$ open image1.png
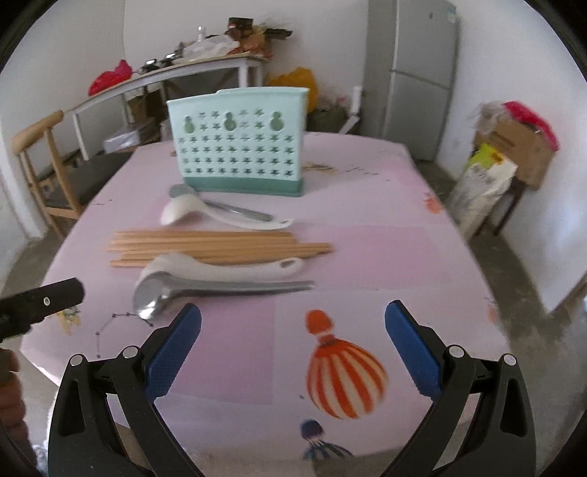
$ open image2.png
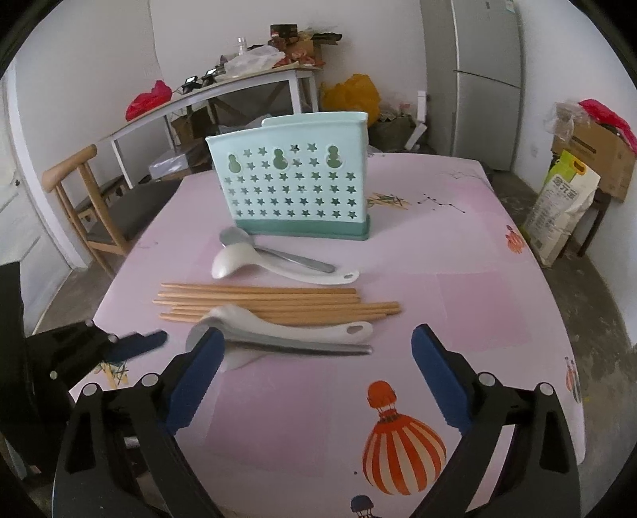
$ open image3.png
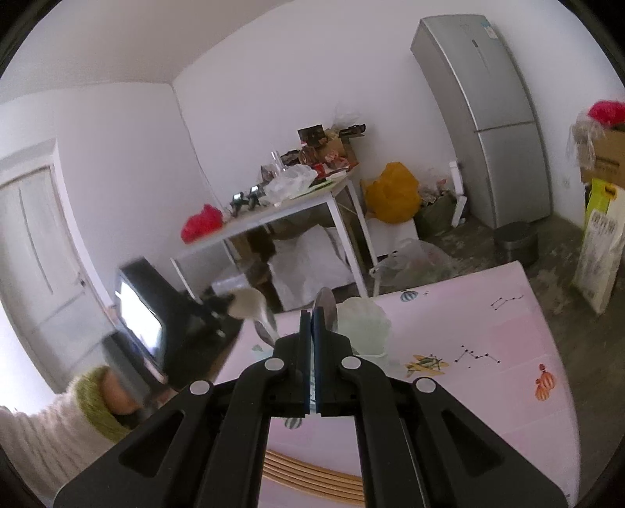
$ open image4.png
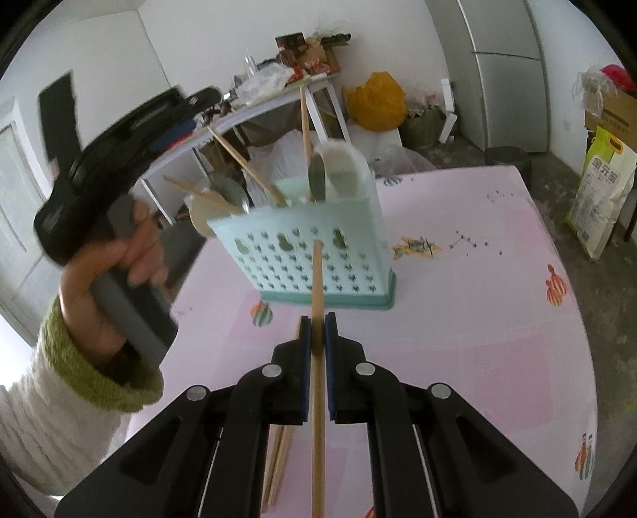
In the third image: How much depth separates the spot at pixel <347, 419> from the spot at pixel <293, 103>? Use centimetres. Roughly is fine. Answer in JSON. {"value_cm": 161}
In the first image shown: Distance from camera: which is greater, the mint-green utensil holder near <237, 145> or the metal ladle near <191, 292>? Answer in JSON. {"value": "mint-green utensil holder"}
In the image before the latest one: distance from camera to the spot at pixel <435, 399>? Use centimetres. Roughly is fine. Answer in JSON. {"value_cm": 6}
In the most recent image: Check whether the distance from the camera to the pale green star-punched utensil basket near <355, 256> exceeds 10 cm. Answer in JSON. {"value": true}
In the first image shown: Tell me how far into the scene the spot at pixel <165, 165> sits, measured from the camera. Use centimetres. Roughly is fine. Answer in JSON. {"value_cm": 40}
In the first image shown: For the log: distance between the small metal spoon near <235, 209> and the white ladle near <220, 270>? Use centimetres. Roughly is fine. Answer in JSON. {"value_cm": 10}
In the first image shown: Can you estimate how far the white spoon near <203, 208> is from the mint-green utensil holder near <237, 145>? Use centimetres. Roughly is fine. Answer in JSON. {"value_cm": 9}
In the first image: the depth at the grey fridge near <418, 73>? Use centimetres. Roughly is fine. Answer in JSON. {"value_cm": 116}
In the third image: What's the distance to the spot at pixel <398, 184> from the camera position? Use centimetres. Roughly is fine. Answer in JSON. {"value_cm": 164}
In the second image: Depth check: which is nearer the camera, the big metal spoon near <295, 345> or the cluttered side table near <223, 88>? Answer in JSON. {"value": "big metal spoon"}
